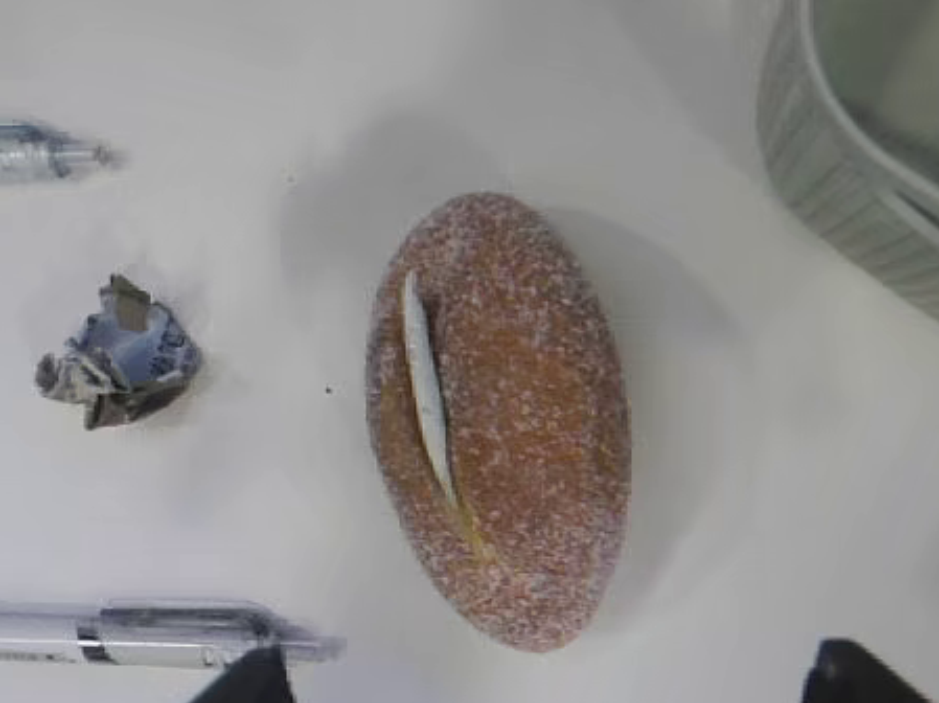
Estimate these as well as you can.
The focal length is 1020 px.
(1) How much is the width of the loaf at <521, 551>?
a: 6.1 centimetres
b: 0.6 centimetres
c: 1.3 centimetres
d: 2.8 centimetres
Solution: a
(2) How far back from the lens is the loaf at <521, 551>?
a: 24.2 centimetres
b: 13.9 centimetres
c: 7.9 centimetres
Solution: a
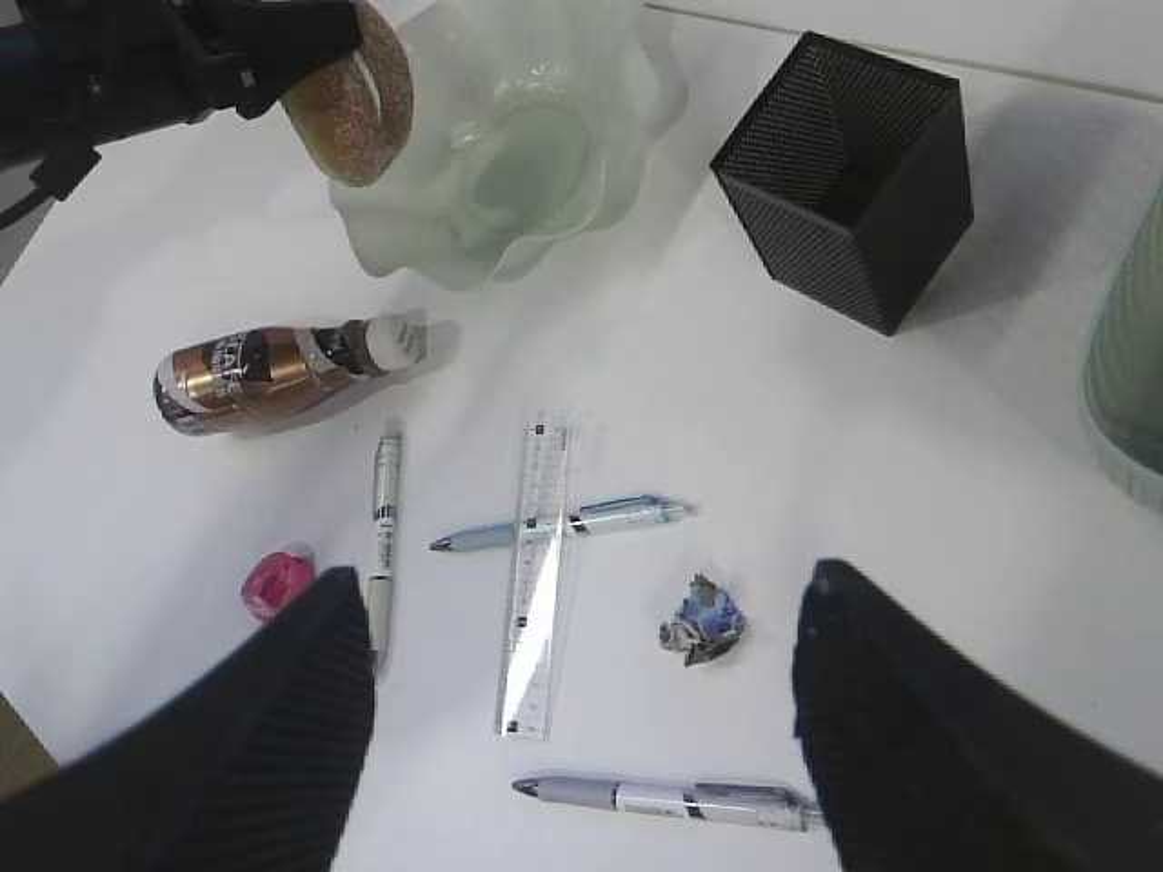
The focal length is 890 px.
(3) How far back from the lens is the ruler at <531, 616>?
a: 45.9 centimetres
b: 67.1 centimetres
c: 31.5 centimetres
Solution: a
